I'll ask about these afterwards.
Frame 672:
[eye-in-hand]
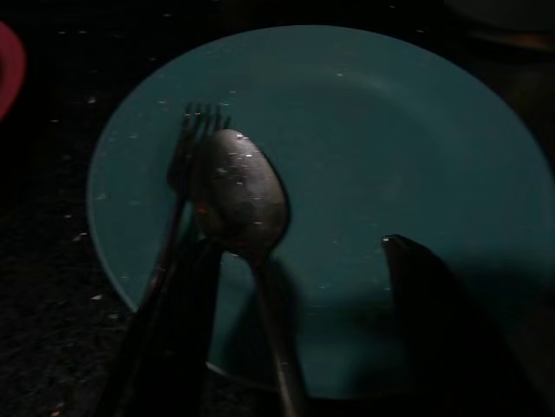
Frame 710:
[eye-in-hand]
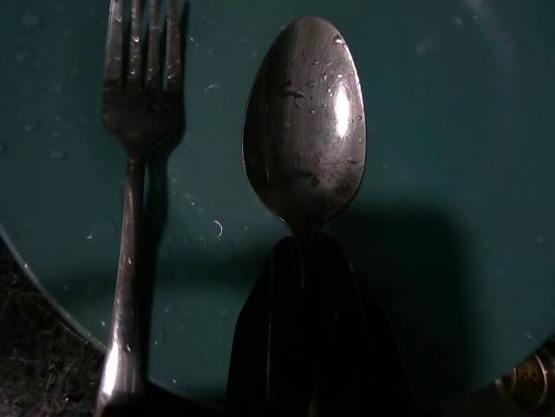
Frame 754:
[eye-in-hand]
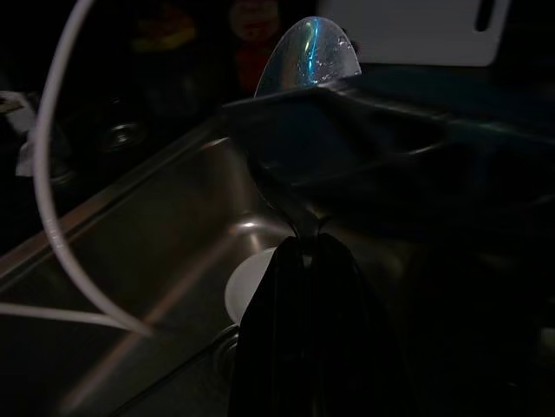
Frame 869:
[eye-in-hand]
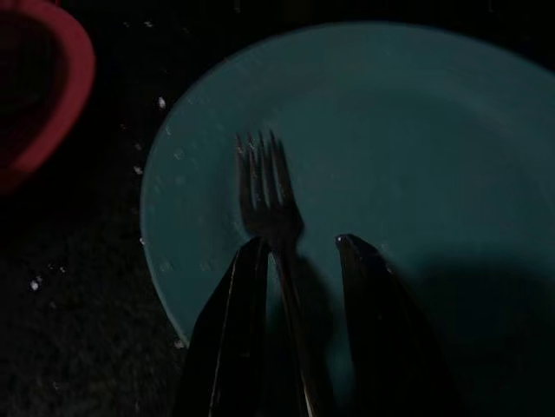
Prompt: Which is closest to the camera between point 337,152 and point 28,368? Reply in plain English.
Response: Going with point 28,368.

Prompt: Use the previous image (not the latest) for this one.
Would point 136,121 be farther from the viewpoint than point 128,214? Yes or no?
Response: yes

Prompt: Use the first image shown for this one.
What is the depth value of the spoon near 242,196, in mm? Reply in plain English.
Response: It's roughly 158 mm from the lens.

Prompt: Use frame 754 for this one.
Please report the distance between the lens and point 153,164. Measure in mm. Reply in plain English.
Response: It's 486 mm away.

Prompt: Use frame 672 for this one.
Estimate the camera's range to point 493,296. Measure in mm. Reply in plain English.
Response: About 132 mm from the camera.

